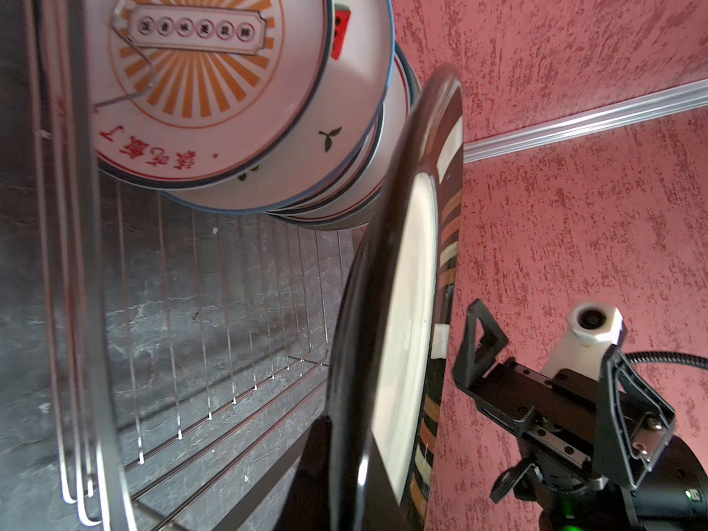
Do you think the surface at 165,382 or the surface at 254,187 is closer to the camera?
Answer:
surface at 254,187
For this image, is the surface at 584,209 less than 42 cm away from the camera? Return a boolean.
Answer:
False
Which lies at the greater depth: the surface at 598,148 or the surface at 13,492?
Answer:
surface at 598,148
